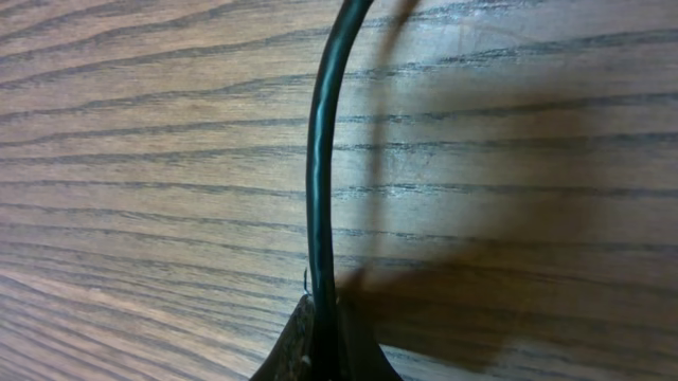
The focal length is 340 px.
Query: Does the camera see the surface at x=218, y=232 from a shorter distance than the surface at x=350, y=108?
Result: No
Query: In this picture, how far from the camera is the surface at x=423, y=135?
Result: Close to 8.3 centimeters.
Query: Checking: how far is the surface at x=436, y=144 from my camera right now?
Result: Approximately 8.2 centimeters.
Query: Compute the norm of the vector from the surface at x=593, y=233 to the surface at x=639, y=101.
Result: My estimate is 2.8 centimeters.
Query: Range to the surface at x=496, y=220?
Result: Roughly 8.1 centimeters from the viewpoint.
Query: Check: the surface at x=593, y=233 nearer than 10 centimeters to camera?
Result: Yes
